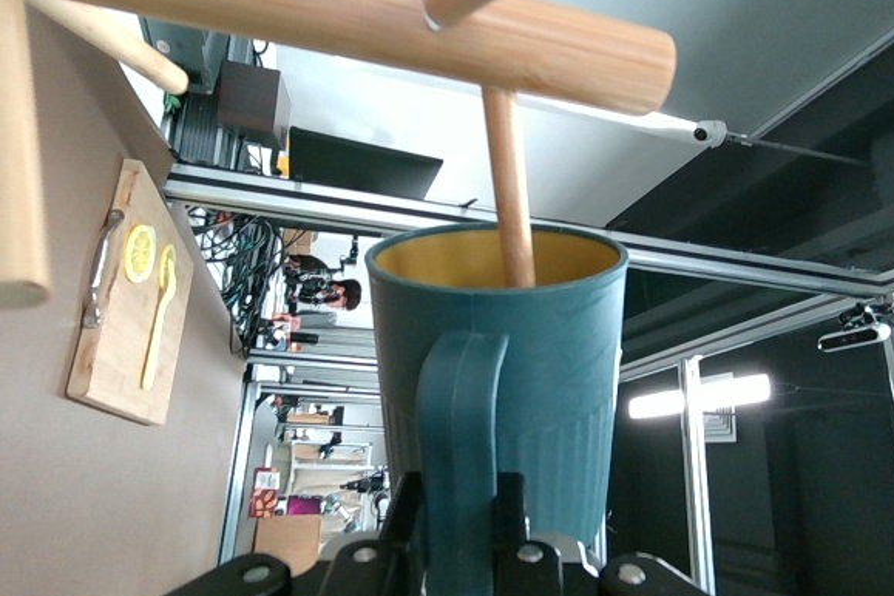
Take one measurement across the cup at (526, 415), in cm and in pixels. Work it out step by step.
Physical size ≈ 6.4 cm
Edges: (384, 430), (613, 406)
Apparent size = √((613 - 384)² + (430 - 406)²) = 230 px
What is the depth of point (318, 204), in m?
0.76
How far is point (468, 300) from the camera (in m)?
0.14
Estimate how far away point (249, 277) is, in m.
1.46
